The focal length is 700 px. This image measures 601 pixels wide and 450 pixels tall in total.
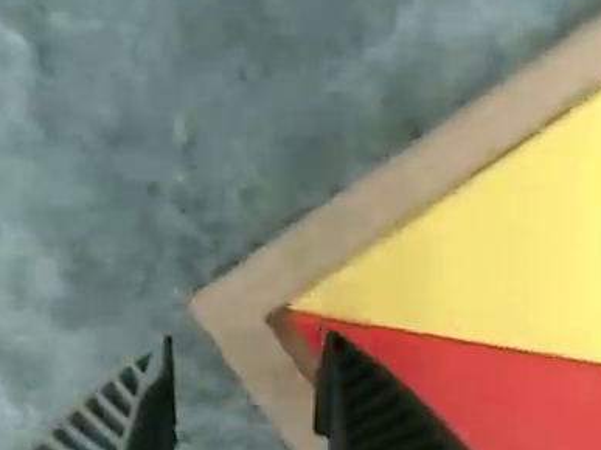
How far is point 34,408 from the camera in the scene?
12.9 cm

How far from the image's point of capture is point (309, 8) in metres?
0.125

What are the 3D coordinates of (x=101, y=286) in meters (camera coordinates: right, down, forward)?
(-0.037, 0.011, 0.128)

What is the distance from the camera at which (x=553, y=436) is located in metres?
0.134

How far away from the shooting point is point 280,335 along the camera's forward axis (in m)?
0.128

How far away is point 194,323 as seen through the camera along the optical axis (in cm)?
13.1

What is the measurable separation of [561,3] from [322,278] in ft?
0.207

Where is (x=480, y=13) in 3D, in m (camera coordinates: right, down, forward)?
(0.031, -0.036, 0.128)

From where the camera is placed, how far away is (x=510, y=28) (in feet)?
0.424

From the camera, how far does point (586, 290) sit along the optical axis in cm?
13.1

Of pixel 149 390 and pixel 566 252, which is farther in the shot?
pixel 566 252

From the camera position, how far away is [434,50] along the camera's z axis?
0.128 meters

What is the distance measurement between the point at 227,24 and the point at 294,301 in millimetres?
50

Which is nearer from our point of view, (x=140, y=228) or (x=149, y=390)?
(x=149, y=390)

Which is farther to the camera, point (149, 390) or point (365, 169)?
point (365, 169)

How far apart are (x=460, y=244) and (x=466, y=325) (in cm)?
1.5

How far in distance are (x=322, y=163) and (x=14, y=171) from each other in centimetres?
5.6

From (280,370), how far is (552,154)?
60 millimetres

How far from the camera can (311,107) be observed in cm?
12.7

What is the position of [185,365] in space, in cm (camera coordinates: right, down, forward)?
(-2.2, 2.7, 13.0)

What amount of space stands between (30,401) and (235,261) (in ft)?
0.158
